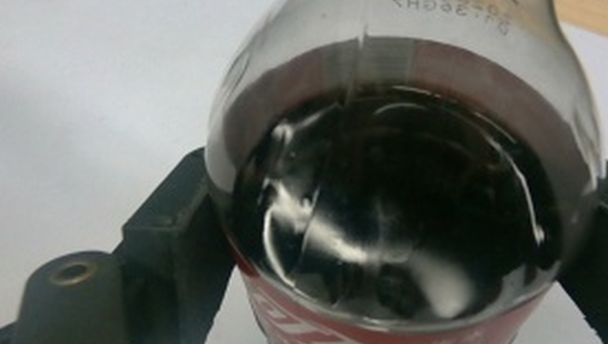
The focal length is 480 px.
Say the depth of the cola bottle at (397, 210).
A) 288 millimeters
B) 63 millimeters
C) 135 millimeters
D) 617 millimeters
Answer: B) 63 millimeters
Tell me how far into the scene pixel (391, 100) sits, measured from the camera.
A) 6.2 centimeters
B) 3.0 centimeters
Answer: A) 6.2 centimeters
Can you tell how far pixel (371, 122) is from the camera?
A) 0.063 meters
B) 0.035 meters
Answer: A) 0.063 meters
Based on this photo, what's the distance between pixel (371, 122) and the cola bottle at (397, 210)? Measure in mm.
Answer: 12 millimeters
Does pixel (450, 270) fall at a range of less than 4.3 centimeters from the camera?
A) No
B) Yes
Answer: A) No
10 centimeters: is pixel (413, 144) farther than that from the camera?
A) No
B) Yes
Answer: A) No
